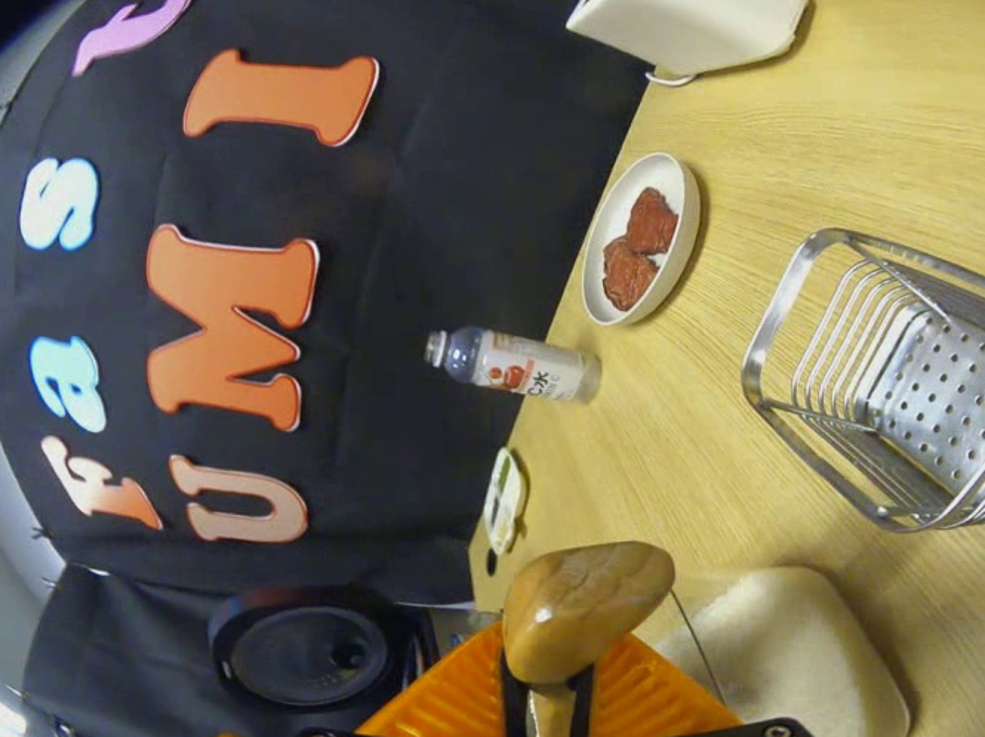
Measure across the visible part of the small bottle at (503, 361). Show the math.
Actual size ≈ 18.5 cm
Endpoints: (427, 346), (597, 381)
Apparent size = √((597 - 427)² + (381 - 346)²) = 174 px
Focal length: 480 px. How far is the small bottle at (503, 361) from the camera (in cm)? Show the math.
Distance from the camera = focal length · actual size / apparent size = 480 · 18.5 / 174 = 51.0 cm
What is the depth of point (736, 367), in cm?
31.2
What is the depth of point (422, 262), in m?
0.66
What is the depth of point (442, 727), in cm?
7.5
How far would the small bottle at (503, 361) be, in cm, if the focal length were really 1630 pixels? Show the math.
Distance from the camera = focal length · actual size / apparent size = 1630 · 18.5 / 174 = 173.3 cm
